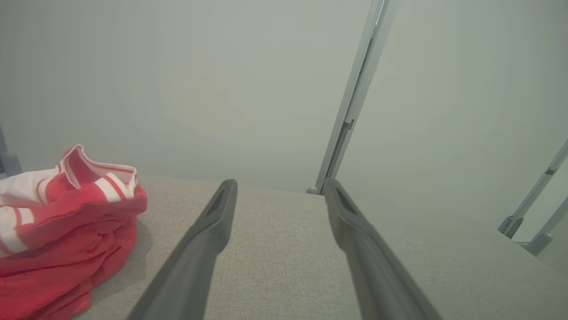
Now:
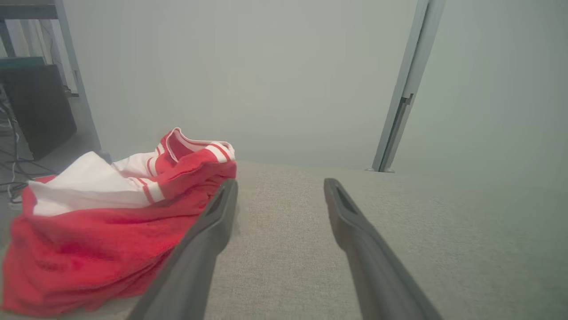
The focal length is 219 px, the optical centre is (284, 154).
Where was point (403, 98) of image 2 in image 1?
[345, 122]
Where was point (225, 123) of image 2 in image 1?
[161, 132]
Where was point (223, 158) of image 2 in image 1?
[116, 196]
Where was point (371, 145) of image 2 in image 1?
[314, 165]
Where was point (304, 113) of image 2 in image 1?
[250, 128]
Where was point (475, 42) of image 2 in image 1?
[409, 78]
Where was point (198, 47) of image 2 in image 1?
[134, 46]
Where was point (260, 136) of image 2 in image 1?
[201, 149]
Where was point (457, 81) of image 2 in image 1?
[392, 112]
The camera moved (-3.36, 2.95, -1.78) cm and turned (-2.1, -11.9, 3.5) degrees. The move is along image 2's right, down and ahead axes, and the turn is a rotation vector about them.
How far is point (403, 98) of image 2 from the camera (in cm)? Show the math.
In image 1: (345, 122)
Lens distortion: small
Without the rotation = (345, 122) rotated by (2.1, 11.9, -3.5) degrees = (396, 105)
Shift in x = 396 - 403 = -7 px, too small to triangulate
Estimated depth ≈ 67.9 cm
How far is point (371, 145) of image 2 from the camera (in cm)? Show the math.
In image 1: (314, 165)
Lens distortion: small
Without the rotation = (314, 165) rotated by (2.1, 11.9, -3.5) degrees = (363, 154)
Shift in y = 154 - 145 = 9 px, too small to triangulate
Estimated depth ≈ 73.2 cm
